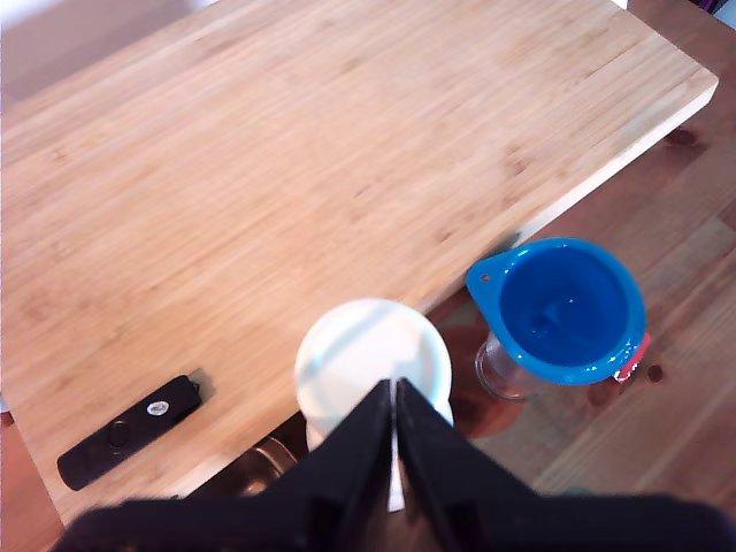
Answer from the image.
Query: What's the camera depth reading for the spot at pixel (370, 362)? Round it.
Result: The range from the camera to the spot at pixel (370, 362) is 14 cm.
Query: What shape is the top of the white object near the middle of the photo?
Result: The top of the white object is round.
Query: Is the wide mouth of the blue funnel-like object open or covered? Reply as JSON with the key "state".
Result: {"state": "open"}
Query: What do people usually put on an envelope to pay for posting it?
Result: A postage stamp
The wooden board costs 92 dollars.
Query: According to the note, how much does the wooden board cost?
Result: 92 dollars
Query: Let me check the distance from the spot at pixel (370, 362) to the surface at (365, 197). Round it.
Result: The distance of the spot at pixel (370, 362) from the surface at (365, 197) is about 19 cm.
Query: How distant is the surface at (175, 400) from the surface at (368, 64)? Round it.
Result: The real-world distance between the surface at (368, 64) and the surface at (175, 400) is approximately 25 cm.
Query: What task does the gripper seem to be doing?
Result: It seems to be reaching for or handling the white round-topped object at the edge of the board.
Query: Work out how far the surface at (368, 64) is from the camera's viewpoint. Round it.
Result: In camera coordinates, the surface at (368, 64) has a depth of 36 cm.
